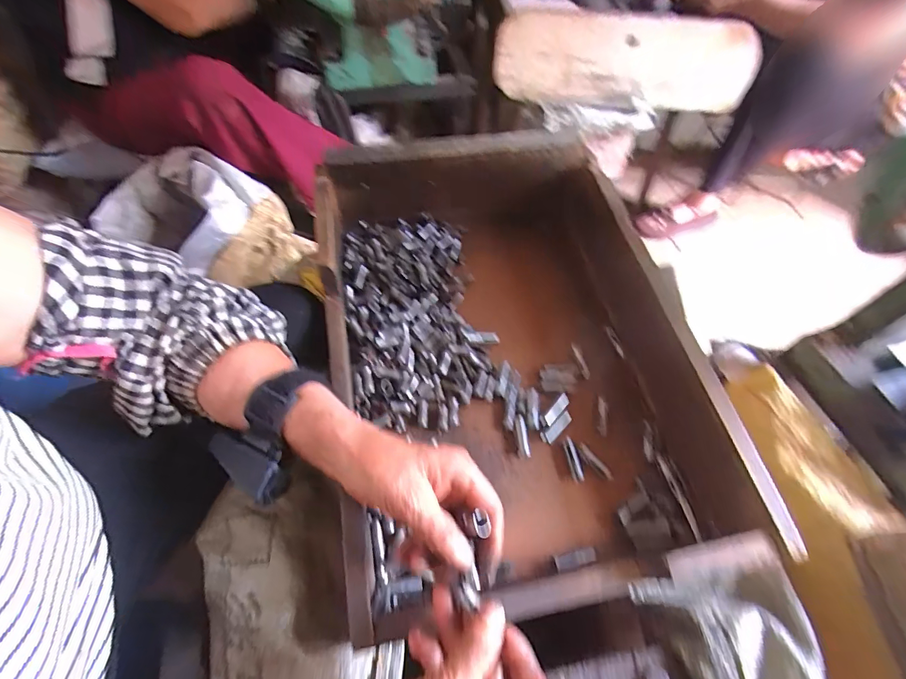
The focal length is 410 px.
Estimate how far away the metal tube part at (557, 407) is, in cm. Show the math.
Edges: (567, 396), (543, 425)
Physical span ≈ 3.9 cm
Apparent span = √((567 − 543)² + (425 − 396)²) = 38 px
Depth = focal length × physical span ÷ apparent span = 410 × 3.9 ÷ 38 = 42.1 cm
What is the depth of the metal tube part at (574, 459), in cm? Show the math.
Edges: (566, 437), (580, 482)
Physical span ≈ 4.6 cm
Apparent span = √((580 − 566)² + (482 − 437)²) = 47 px
Depth = focal length × physical span ÷ apparent span = 410 × 4.6 ÷ 47 = 40.1 cm
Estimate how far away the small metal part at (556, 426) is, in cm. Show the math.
Edges: (570, 414), (543, 441)
Physical span ≈ 3.9 cm
Apparent span = √((570 − 543)² + (441 − 414)²) = 38 px
Depth = focal length × physical span ÷ apparent span = 410 × 3.9 ÷ 38 = 42.1 cm
